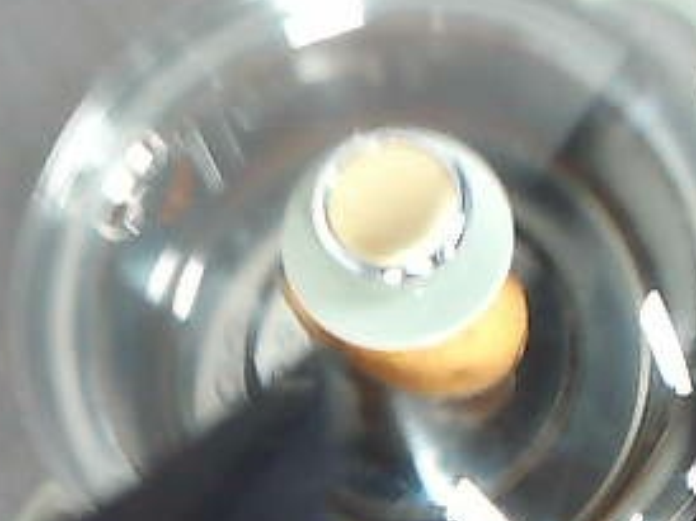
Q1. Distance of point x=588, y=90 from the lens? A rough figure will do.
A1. 41 cm

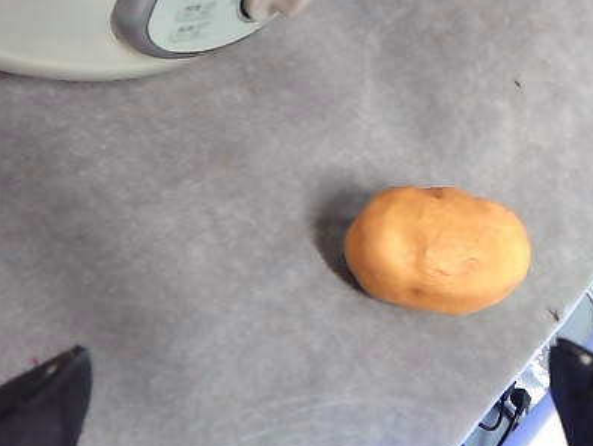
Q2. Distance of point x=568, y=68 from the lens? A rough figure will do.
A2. 50 cm

